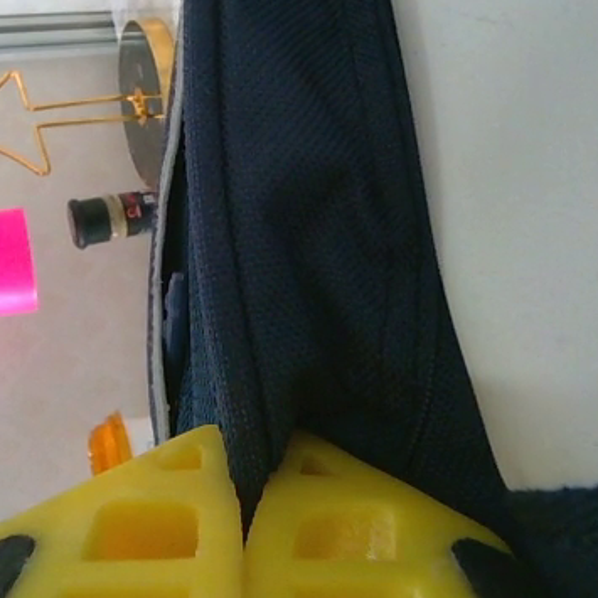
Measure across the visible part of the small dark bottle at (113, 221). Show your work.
True size ≈ 3.5 cm
Edge pixels: (110, 194), (116, 237)
Size in pixels = sqrt((116 - 110)^2 + (237 - 194)^2) = 43 px
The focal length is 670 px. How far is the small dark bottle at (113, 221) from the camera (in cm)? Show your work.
Distance = focal length * true size / size in pixels = 670 * 3.5 / 43 = 54.5 cm
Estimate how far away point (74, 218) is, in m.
0.522
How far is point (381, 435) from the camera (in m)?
0.089
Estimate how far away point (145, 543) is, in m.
0.071
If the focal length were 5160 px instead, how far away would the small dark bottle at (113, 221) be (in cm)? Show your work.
Distance = focal length * true size / size in pixels = 5160 * 3.5 / 43 = 420.0 cm
